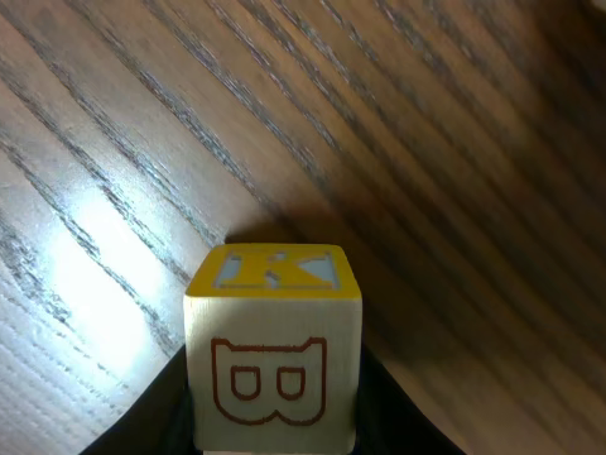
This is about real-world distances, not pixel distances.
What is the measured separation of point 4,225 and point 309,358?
8.4 centimetres

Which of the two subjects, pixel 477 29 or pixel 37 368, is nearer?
pixel 477 29

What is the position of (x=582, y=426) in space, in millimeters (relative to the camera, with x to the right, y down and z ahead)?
(71, 51, 111)

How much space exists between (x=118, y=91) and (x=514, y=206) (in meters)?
0.092

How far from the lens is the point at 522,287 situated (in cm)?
10.0

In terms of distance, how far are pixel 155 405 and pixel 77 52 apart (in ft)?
0.249

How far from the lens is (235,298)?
0.070 meters

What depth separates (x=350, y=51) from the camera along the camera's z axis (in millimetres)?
86

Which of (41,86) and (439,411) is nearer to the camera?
(41,86)

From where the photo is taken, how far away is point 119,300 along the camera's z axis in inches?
4.03

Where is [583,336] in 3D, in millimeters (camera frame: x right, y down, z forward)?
(67, 26, 103)

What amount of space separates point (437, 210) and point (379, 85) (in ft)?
0.101

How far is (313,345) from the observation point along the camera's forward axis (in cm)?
7.1

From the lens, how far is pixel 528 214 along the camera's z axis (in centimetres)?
9.5

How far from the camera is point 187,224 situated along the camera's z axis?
9.7cm

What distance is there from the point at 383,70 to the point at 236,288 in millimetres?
54

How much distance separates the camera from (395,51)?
86 mm

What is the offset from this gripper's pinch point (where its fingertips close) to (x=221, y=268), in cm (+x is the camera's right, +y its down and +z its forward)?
(-0.8, -2.6, -1.4)

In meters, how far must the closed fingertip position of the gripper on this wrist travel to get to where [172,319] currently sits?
0.029

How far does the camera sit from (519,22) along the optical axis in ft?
0.279

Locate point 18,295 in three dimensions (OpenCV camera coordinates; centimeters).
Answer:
(-7.6, 1.8, 10.2)

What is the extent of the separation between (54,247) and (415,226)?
0.089m

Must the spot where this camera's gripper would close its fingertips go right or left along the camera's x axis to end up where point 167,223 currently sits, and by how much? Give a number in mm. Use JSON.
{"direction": "left", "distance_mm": 24}
